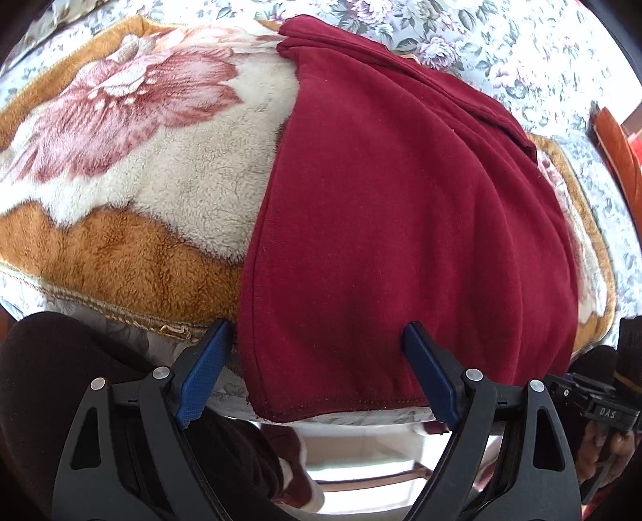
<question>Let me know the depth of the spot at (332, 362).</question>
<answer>about 10.2 centimeters</answer>
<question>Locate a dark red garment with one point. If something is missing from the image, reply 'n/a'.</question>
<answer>(401, 225)</answer>
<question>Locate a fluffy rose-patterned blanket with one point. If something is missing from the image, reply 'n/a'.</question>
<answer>(133, 168)</answer>
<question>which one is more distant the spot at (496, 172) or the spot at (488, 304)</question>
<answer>the spot at (496, 172)</answer>
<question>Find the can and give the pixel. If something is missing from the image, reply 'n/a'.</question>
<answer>n/a</answer>
